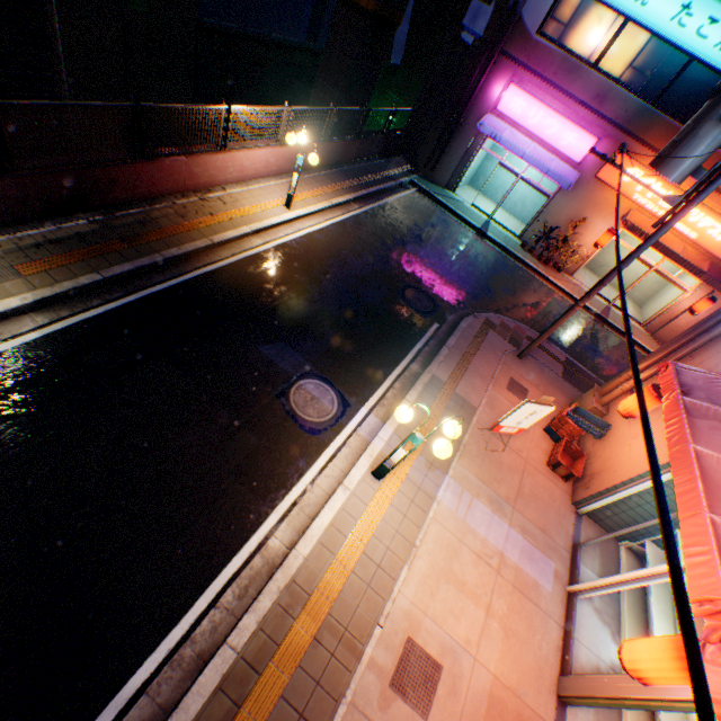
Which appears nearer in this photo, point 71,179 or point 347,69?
point 71,179

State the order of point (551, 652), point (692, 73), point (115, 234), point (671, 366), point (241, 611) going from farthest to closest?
point (692, 73) > point (115, 234) > point (671, 366) > point (551, 652) > point (241, 611)

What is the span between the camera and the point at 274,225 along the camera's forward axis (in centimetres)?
1095

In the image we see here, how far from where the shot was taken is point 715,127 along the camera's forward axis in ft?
22.8

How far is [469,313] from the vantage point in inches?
495

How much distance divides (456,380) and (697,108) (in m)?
15.2

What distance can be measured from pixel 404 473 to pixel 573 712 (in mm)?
4399

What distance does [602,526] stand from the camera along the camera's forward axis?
840cm

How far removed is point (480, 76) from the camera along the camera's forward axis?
16.2 metres

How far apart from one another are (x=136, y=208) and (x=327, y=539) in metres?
8.83

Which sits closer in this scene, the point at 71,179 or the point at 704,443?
the point at 704,443

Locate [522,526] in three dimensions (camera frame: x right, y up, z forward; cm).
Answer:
(338, -348, 755)

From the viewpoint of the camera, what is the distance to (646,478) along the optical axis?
285 inches

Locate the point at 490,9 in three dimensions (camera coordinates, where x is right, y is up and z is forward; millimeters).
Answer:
(5516, 14875, 15281)

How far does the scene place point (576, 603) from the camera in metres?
6.77

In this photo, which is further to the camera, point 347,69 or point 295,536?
point 347,69

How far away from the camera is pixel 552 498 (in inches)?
331

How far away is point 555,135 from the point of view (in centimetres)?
1595

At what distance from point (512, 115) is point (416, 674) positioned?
20152 millimetres

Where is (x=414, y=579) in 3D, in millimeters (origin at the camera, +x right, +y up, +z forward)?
(889, -3642, 5992)

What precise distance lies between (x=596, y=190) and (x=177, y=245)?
1762cm

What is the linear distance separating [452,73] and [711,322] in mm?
16838

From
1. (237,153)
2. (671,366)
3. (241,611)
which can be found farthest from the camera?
(237,153)
